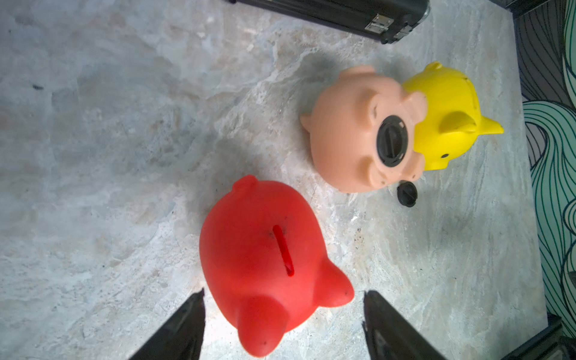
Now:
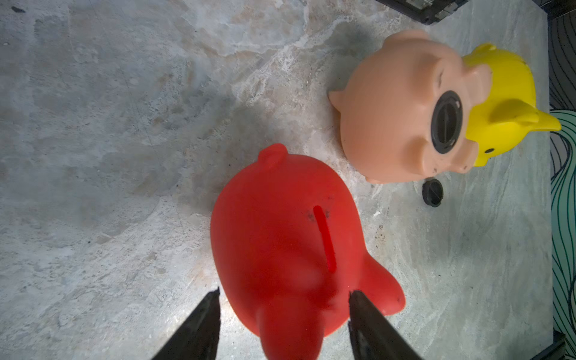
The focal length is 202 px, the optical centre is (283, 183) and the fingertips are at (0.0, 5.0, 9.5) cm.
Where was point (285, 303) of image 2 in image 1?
[254, 301]
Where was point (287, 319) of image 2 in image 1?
[255, 312]
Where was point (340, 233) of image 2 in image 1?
[296, 245]
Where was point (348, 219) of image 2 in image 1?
[306, 231]
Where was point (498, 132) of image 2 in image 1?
[450, 139]
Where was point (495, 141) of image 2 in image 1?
[449, 147]
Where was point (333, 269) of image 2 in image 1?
[291, 273]
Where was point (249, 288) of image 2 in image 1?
[228, 293]
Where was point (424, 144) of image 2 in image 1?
[370, 163]
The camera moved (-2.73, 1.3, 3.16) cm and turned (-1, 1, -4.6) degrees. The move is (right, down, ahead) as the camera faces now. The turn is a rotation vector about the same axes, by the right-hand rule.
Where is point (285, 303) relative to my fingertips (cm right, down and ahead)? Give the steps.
Same point in image 1: (254, 301)
Lens distortion: small
Corrected for the turn = (254, 301) rotated by (1, -1, 4.6) degrees = (242, 294)
Parallax in x = 242 - 285 = -43 px
Pixels from centre = 242 - 283 = -41 px
Depth = (focal length * move right - pixels from centre * move ahead) / parallax = (202 * (-2.73) - (-41) * 3.16) / (-43) = (-551.46 - (-129.56)) / (-43) = -421.9 / (-43) = 9.8 cm
Right of the camera ~ 0.1 cm
Down from the camera ~ 5.4 cm
From the fingertips = (right, down, depth) - fingertips = (0.1, 5.4, 9.8) - (0.0, 5.0, 9.5) = (0.1, 0.4, 0.3) cm
Between the fingers? yes
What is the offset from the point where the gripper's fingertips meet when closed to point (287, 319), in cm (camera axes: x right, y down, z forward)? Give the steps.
Same point in image 1: (255, 312)
Lens distortion: small
Corrected for the turn = (255, 312) rotated by (1, -1, 4.6) degrees = (242, 305)
Parallax in x = 242 - 287 = -45 px
Pixels from centre = 242 - 283 = -41 px
Depth = (focal length * move right - pixels from centre * move ahead) / parallax = (202 * (-2.73) - (-41) * 3.16) / (-45) = (-551.46 - (-129.56)) / (-45) = -421.9 / (-45) = 9.4 cm
Right of the camera ~ 0.2 cm
Down from the camera ~ 5.9 cm
From the fingertips = (right, down, depth) - fingertips = (0.2, 5.9, 9.4) - (0.0, 5.0, 9.5) = (0.2, 0.9, -0.1) cm
Between the fingers? yes
